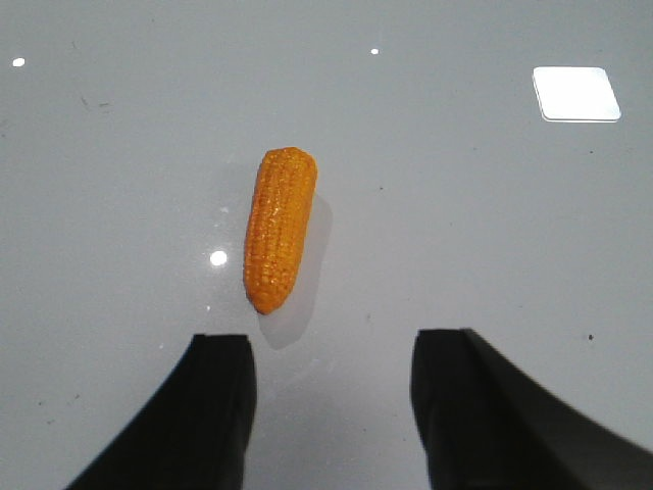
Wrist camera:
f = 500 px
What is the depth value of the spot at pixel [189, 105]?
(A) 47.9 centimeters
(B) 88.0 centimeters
A
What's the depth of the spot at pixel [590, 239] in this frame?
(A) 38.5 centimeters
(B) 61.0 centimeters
A
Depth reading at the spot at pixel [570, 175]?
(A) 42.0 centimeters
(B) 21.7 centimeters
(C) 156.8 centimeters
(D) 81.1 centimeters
A
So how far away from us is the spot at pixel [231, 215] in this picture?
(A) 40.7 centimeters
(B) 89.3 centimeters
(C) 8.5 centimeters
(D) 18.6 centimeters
A
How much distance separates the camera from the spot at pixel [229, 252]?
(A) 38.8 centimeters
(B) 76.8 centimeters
A
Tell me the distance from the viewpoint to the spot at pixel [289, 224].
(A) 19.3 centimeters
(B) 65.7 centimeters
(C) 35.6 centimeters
C
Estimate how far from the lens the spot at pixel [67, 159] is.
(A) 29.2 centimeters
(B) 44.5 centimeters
B
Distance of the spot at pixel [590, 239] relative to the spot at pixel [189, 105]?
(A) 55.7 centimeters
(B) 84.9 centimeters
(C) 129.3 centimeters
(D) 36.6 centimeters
D
